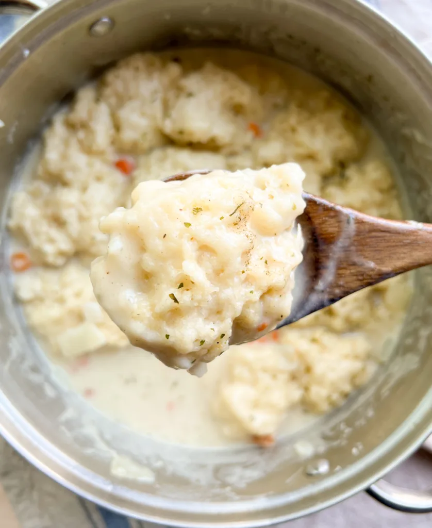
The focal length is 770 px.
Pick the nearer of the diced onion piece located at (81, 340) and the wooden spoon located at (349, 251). The wooden spoon
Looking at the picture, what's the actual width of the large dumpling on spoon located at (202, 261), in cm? 6.9 centimeters
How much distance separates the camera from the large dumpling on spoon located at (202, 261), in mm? 272 millimeters
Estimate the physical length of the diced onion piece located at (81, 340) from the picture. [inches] 0.9 inches
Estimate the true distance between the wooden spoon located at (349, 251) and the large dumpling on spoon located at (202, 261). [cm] 7.1 centimeters
